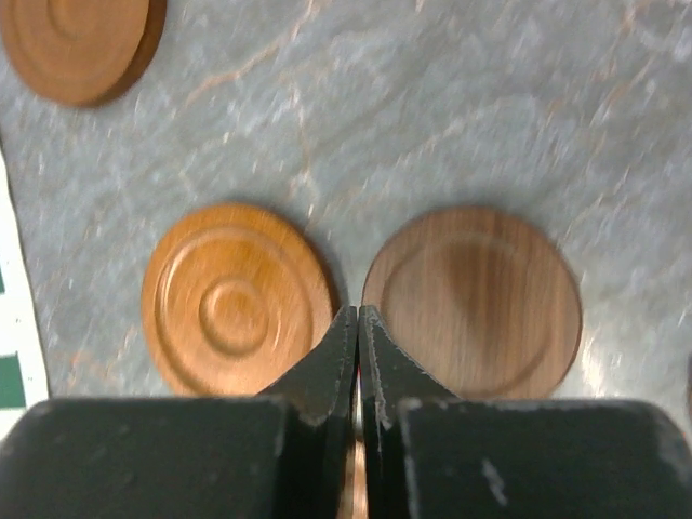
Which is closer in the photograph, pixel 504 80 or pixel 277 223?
pixel 504 80

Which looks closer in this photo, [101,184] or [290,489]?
[290,489]

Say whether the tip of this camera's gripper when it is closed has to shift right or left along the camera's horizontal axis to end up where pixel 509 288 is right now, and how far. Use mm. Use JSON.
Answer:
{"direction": "right", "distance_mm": 61}

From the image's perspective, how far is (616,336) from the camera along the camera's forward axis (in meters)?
0.176

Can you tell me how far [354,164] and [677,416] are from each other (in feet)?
0.537

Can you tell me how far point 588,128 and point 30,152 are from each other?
0.990 feet

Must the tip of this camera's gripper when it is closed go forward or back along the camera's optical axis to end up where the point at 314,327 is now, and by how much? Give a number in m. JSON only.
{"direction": "forward", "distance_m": 0.062}

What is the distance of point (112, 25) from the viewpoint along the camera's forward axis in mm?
243

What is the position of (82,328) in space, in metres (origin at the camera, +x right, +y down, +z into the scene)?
(-0.155, 0.040, 0.279)

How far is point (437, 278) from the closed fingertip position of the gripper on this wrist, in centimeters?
5.7

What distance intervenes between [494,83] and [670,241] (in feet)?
0.295

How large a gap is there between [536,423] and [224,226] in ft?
0.684

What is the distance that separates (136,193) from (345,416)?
8.94 inches

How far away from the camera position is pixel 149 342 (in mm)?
247

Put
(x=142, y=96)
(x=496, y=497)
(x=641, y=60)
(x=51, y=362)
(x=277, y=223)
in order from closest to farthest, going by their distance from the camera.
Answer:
(x=496, y=497) → (x=641, y=60) → (x=277, y=223) → (x=142, y=96) → (x=51, y=362)

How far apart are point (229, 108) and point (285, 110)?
3.1cm

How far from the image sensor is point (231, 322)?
23.3 centimetres

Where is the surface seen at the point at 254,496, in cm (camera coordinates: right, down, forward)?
(-0.6, 1.5, 3.0)

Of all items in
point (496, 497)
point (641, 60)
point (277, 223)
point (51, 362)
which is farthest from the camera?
point (51, 362)

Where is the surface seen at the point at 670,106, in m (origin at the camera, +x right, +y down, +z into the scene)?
(0.118, -0.056, 0.164)

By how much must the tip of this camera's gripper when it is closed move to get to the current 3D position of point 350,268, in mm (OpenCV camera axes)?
(-2, -13, 65)

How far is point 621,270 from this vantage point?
17.4cm

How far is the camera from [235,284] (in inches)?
9.05

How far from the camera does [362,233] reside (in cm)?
21.1

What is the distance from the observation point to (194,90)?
23.9cm

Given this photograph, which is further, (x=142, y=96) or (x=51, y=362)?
(x=51, y=362)

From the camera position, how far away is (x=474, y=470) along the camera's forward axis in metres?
0.031
